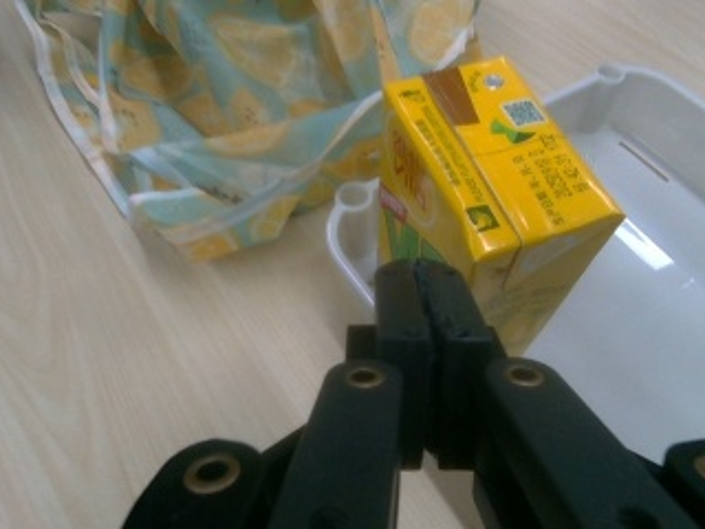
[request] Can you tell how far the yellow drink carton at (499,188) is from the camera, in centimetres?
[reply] Depth: 11.6 cm.
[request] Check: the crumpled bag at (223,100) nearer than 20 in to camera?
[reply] Yes.
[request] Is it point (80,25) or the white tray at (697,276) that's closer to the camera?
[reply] The white tray at (697,276), it seems.
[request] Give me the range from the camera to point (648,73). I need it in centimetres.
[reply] Around 24.9 cm.
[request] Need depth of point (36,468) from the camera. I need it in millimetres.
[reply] Roughly 188 mm.
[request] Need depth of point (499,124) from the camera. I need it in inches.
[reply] Somewhere near 5.0 in.
